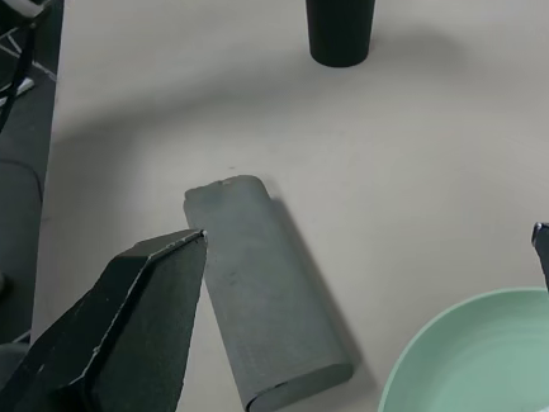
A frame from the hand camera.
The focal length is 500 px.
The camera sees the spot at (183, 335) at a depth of 9.3 centimeters.
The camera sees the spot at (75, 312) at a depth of 7.1 centimeters.
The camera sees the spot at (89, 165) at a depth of 38.9 centimeters.
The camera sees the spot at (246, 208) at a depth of 32.7 centimeters.
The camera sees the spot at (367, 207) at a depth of 34.7 centimeters.
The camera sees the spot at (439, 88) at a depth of 44.0 centimeters.
